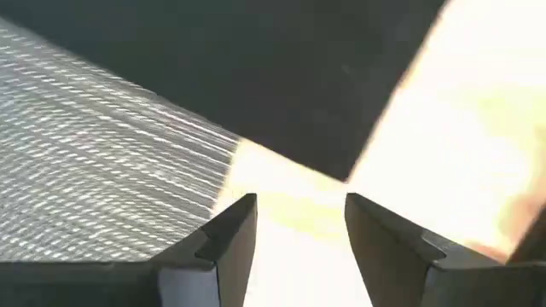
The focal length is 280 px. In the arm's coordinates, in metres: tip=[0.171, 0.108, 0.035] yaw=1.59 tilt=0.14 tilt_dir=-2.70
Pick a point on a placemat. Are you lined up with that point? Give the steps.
Placemat: pixel (94, 188)
Spot straight below the gripper: (297, 169)
Error right in the image: about -0.119 m
Error up in the image: about -0.013 m
Image right, in the arm's axes = (cos(yaw), sin(yaw)) = (cos(1.59), sin(1.59)) = (-0.019, 1.000)
Image up, in the arm's axes = (-sin(yaw), cos(yaw)) = (-1.000, -0.019)
Move = error right * image right + error up * image up = -0.119 * (-0.019, 1.000) + (-0.013) * (-1.000, -0.019) = (0.015, -0.119) m
Goal = tip + move = (0.171, 0.108) + (0.015, -0.119) = (0.186, -0.011) m
Length of the move = sqrt(0.015^2 + (-0.119)^2) = 0.120 m
Lined up (within 0.02 m)? 0.120 >= 0.02, so no
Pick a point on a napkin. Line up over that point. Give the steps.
Napkin: pixel (255, 59)
Spot straight below the gripper: (297, 169)
Error right in the image: about -0.023 m
Error up in the image: about 0.058 m
Image right, in the arm's axes = (cos(yaw), sin(yaw)) = (cos(1.59), sin(1.59)) = (-0.019, 1.000)
Image up, in the arm's axes = (-sin(yaw), cos(yaw)) = (-1.000, -0.019)
Move = error right * image right + error up * image up = -0.023 * (-0.019, 1.000) + 0.058 * (-1.000, -0.019) = (-0.058, -0.024) m
Goal = tip + move = (0.171, 0.108) + (-0.058, -0.024) = (0.113, 0.084) m
Length of the move = sqrt((-0.058)^2 + (-0.024)^2) = 0.063 m
Lined up before the move (within 0.02 m)? 0.063 >= 0.02, so no
